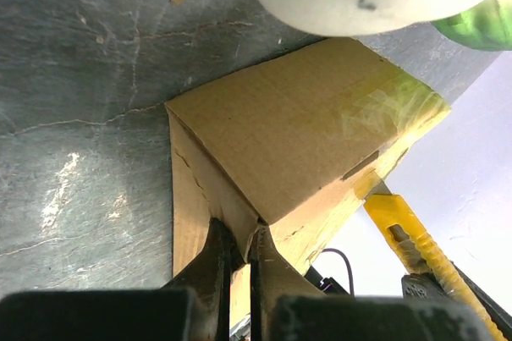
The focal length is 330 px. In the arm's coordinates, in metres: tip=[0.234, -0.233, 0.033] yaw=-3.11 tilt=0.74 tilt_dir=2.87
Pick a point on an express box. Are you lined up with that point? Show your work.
Express box: pixel (309, 128)
Spot straight below the gripper: (199, 186)
Gap right in the picture ~ 0.027 m
Gap up in the picture ~ 0.056 m
Picture right, in the arm's axes = (cos(yaw), sin(yaw)) = (cos(-3.11), sin(-3.11)) = (-1.000, -0.032)
Picture up, in the arm's axes = (-sin(yaw), cos(yaw)) = (0.032, -1.000)
Move = gap right * picture right + gap up * picture up = 0.027 * (-1.000, -0.032) + 0.056 * (0.032, -1.000) = (-0.025, -0.057) m
Target = tip + move = (0.234, -0.233) + (-0.025, -0.057) = (0.209, -0.290) m
Distance to move = sqrt((-0.025)**2 + (-0.057)**2) = 0.062 m
Lined up (within 0.02 m)? 0.062 >= 0.02, so no
